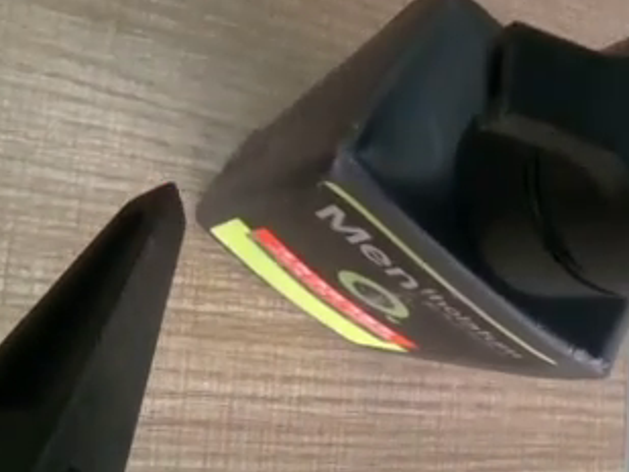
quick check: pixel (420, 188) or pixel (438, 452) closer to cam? pixel (420, 188)
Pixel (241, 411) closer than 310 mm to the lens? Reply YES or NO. YES
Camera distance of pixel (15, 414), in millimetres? 79 mm
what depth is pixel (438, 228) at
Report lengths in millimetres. 108 mm
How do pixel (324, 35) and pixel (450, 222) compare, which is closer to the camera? pixel (450, 222)
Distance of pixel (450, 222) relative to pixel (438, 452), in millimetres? 132 mm
